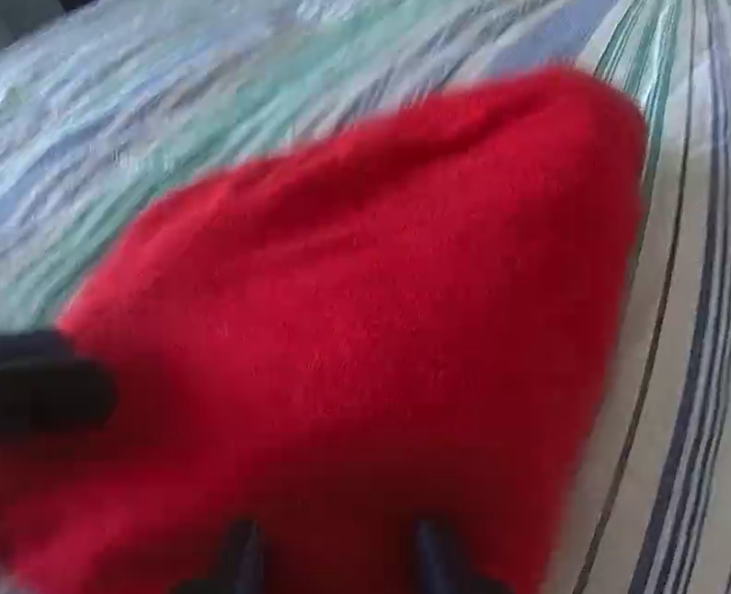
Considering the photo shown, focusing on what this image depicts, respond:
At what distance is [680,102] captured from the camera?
263 mm

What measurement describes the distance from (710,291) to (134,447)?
18.8cm

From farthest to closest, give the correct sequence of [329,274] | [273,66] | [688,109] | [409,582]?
[273,66] → [688,109] → [329,274] → [409,582]

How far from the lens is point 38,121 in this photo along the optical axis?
479mm

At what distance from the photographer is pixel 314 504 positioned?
121 mm

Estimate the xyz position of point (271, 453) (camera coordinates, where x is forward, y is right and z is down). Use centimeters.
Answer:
(13.0, -2.2, 3.7)

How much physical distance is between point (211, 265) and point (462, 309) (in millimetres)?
89

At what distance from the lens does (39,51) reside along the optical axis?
30.72 inches

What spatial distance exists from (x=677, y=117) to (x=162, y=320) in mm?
258

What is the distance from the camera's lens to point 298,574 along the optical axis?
0.368 feet

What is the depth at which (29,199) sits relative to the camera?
34.9 cm

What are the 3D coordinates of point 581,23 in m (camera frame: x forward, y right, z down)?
(0.389, 0.168, -0.221)

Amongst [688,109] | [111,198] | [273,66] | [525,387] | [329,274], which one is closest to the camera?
[525,387]

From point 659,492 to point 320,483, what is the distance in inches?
3.45

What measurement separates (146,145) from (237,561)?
12.80 inches

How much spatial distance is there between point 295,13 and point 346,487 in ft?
1.720

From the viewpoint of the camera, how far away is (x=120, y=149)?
36.0 cm

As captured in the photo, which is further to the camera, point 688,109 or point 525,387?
point 688,109

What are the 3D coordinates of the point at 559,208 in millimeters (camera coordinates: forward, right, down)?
(173, 61, -29)

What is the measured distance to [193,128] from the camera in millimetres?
353

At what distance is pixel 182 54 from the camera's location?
496 millimetres

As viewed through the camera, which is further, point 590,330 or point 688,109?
point 688,109

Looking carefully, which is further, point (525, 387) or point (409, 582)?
point (525, 387)
